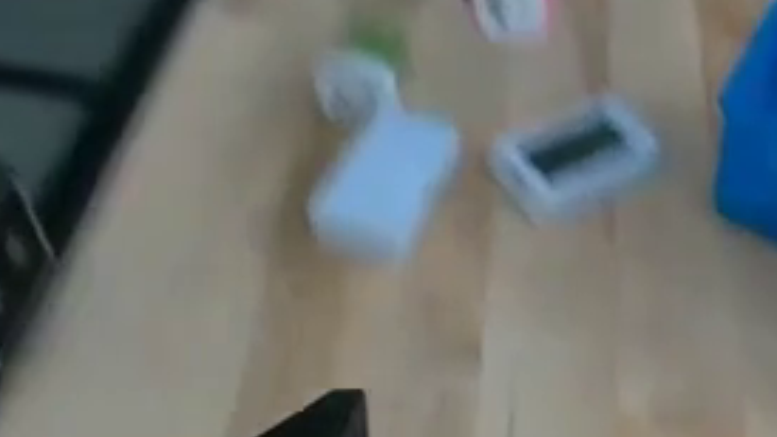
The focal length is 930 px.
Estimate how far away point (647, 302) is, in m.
0.336
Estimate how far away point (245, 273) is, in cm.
31.4
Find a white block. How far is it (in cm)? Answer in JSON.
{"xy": [375, 197], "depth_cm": 32.6}
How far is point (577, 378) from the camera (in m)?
0.309
